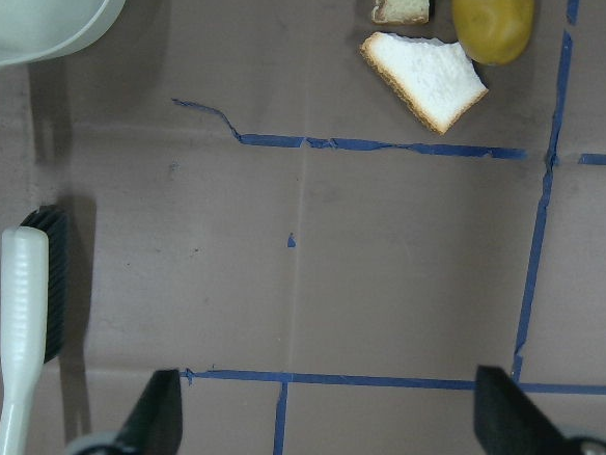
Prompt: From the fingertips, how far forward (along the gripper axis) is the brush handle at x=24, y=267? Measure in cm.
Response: 24.7 centimetres

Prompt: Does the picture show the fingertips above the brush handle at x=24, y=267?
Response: no

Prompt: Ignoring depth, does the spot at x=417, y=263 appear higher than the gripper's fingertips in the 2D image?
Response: yes

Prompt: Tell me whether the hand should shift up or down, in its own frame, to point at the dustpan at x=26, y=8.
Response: up

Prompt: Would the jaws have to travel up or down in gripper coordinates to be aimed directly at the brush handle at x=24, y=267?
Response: down

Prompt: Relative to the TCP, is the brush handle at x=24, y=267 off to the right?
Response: no

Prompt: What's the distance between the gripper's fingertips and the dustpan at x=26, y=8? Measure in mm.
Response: 429 millimetres

